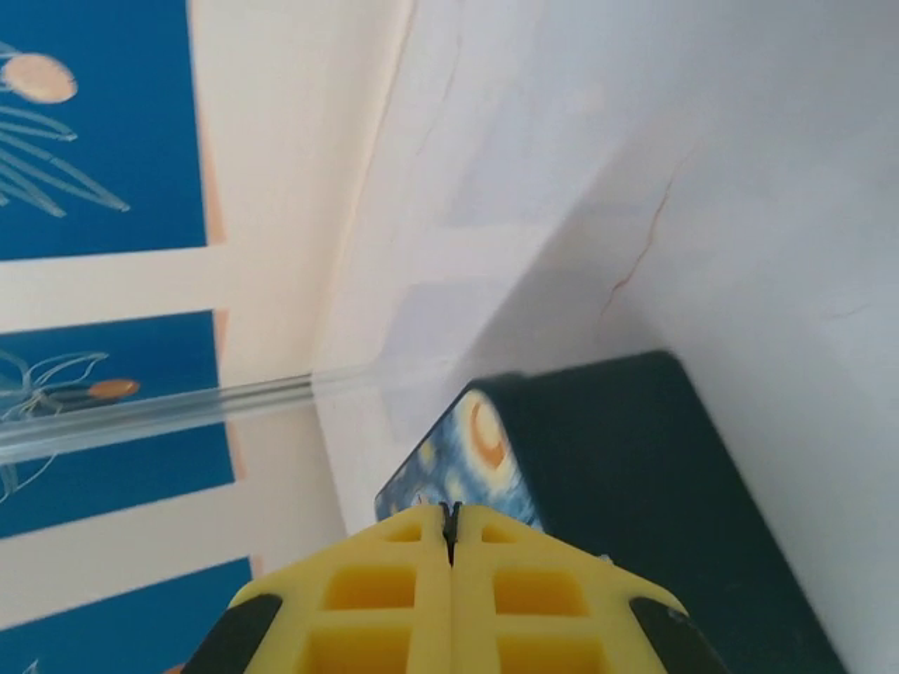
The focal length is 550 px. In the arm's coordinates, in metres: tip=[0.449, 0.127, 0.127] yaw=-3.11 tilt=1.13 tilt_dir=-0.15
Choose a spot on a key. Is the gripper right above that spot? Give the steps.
Key: at (453, 516)
Where the gripper would land: (855, 411)
Offset right in the picture ~ 0.006 m (measured in the arm's xy plane; from this camera angle, the point appears left of the landing spot)
Offset up in the picture ~ 0.009 m (measured in the arm's xy plane; from this camera angle, the point appears below the landing spot)
Picture right, in the arm's axes = (cos(yaw), sin(yaw)) = (cos(-3.11), sin(-3.11)) = (-1.000, -0.032)
Picture up, in the arm's axes = (-sin(yaw), cos(yaw)) = (0.032, -1.000)
Move = offset right * picture right + offset up * picture up = 0.006 * (-1.000, -0.032) + 0.009 * (0.032, -1.000) = (-0.006, -0.009) m
Goal = tip + move = (0.449, 0.127) + (-0.006, -0.009) = (0.443, 0.118) m
Length of the move = sqrt((-0.006)**2 + (-0.009)**2) = 0.011 m
Lined up (within 0.02 m)? 0.011 < 0.02, so yes
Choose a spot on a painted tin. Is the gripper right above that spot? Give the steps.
Painted tin: at (469, 450)
Where the gripper would land: (855, 411)
Offset right in the picture ~ -0.069 m
Offset up in the picture ~ -0.028 m
Picture right, in the arm's axes = (cos(yaw), sin(yaw)) = (cos(-3.11), sin(-3.11)) = (-1.000, -0.032)
Picture up, in the arm's axes = (-sin(yaw), cos(yaw)) = (0.032, -1.000)
Move = offset right * picture right + offset up * picture up = -0.069 * (-1.000, -0.032) + (-0.028) * (0.032, -1.000) = (0.068, 0.030) m
Goal = tip + move = (0.449, 0.127) + (0.068, 0.030) = (0.517, 0.157) m
Length of the move = sqrt(0.068**2 + 0.030**2) = 0.074 m
Lined up (within 0.02 m)? 0.074 >= 0.02, so no
